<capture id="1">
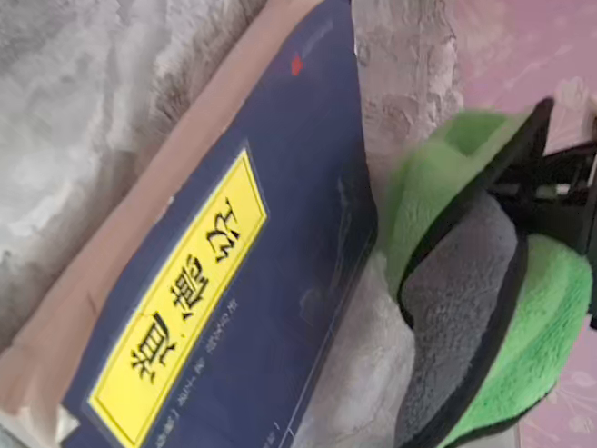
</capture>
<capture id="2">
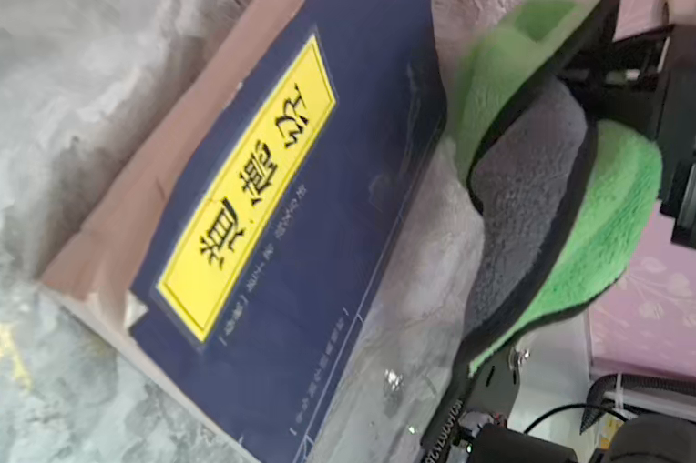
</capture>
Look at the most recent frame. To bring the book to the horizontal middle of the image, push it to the right.
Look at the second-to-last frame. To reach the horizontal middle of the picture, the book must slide right.
